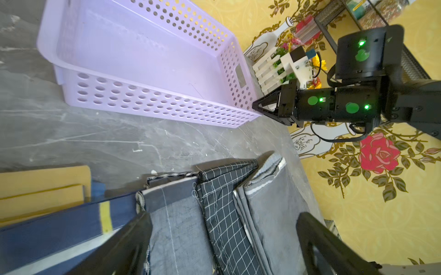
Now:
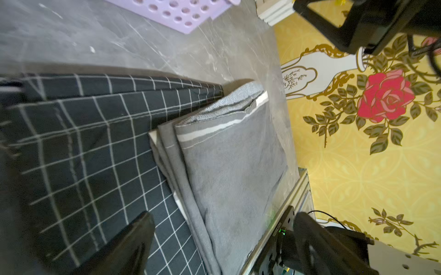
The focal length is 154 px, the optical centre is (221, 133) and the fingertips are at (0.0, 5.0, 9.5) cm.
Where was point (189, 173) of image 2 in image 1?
[252, 212]
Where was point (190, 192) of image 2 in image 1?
[253, 224]
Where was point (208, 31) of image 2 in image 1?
[245, 129]
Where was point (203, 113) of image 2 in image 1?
[253, 179]
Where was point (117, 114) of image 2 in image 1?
[223, 183]
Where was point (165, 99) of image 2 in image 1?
[237, 174]
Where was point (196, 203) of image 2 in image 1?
[256, 231]
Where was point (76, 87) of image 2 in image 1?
[213, 174]
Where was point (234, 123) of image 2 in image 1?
[268, 183]
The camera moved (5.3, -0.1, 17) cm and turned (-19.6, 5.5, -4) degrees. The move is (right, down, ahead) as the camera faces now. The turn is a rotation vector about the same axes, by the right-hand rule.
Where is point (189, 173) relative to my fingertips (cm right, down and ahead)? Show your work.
Same point in image 1: (252, 212)
Lens distortion: small
Corrected for the turn = (252, 212) rotated by (19.6, -5.5, 4) degrees = (231, 154)
Parallax in x = 231 - 189 = 42 px
Pixels from centre = 231 - 221 = 10 px
Depth = (focal length * move right - pixels from centre * move ahead) / parallax = (154 * 5.3 - 10 * 17) / 42 = (816.2 - 170) / 42 = 646.2 / 42 = 15.4 cm
Right of the camera: about -3.2 cm
Down from the camera: about 3.7 cm
Offset = (right, down, depth) - fingertips = (-3.2, 3.7, 15.4) - (0.0, 5.0, 9.5) = (-3.2, -1.3, 5.9) cm
Between the fingers? no
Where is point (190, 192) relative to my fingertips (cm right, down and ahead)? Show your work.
Same point in image 1: (253, 224)
Lens distortion: small
Corrected for the turn = (253, 224) rotated by (19.6, -5.5, 4) degrees = (231, 163)
Parallax in x = 231 - 190 = 41 px
Pixels from centre = 231 - 221 = 10 px
Depth = (focal length * move right - pixels from centre * move ahead) / parallax = (154 * 5.3 - 10 * 17) / 41 = (816.2 - 170) / 41 = 646.2 / 41 = 15.8 cm
Right of the camera: about -3.2 cm
Down from the camera: about 5.7 cm
Offset = (right, down, depth) - fingertips = (-3.2, 5.7, 15.8) - (0.0, 5.0, 9.5) = (-3.2, 0.7, 6.3) cm
Between the fingers? no
